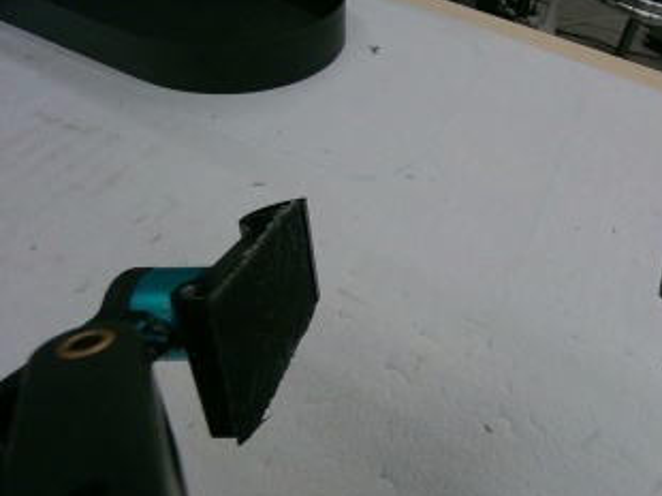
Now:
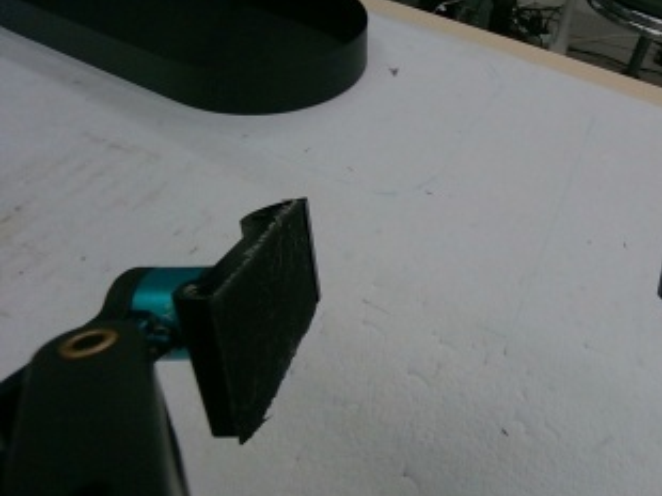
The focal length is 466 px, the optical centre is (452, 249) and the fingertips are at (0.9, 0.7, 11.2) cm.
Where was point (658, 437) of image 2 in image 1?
[649, 431]
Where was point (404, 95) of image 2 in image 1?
[385, 74]
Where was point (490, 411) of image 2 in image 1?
[472, 407]
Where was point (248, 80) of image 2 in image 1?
[216, 56]
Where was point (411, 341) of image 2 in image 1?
[389, 333]
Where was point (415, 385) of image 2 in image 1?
[394, 381]
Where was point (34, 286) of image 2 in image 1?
out of view
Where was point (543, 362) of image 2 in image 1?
[529, 354]
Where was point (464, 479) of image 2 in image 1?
[445, 480]
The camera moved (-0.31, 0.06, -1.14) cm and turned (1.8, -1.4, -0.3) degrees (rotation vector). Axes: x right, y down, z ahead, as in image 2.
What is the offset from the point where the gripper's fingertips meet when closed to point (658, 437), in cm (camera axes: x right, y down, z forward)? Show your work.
Match in image 1: (649, 431)
Lens distortion: small
With the camera's turn undone = (649, 431) rotated by (-1.8, 1.4, 0.3) degrees = (664, 451)
Disparity in y = 451 - 437 = 14 px
Pixels from centre = 451 - 249 = 202 px
Depth = (focal length · move down - pixels from centre · move ahead) / disparity = (466 · 0.06 - 202 · (-1.14)) / 14 = (27.96 - (-230.28)) / 14 = 258.24 / 14 = 18.4 cm
Right of the camera = (x - centre x) · depth / focal length = (658 - 452) · 18.4 / 466 = 8.1 cm
Down from the camera = (y - centre y) · depth / focal length = (437 - 249) · 18.4 / 466 = 7.4 cm
Offset = (right, down, depth) - fingertips = (8.1, 7.4, 18.4) - (0.9, 0.7, 11.2) = (7.2, 6.7, 7.2) cm
Would closing now pinch that exact spot? no
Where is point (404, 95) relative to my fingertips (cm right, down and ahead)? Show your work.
Match in image 1: (385, 74)
Lens distortion: small
With the camera's turn undone = (385, 74) rotated by (-1.8, 1.4, 0.3) degrees = (398, 91)
Disparity in x = 398 - 404 = -6 px, too small to triangulate
Depth by eye ≈ 32.4 cm
Right of the camera = (x - centre x) · depth / focal length = (404 - 452) · 32.4 / 466 = -3.3 cm
Down from the camera = (y - centre y) · depth / focal length = (95 - 249) · 32.4 / 466 = -10.7 cm
Offset = (right, down, depth) - fingertips = (-3.3, -10.7, 32.4) - (0.9, 0.7, 11.2) = (-4.2, -11.4, 21.2) cm
Would closing now pinch that exact spot? no
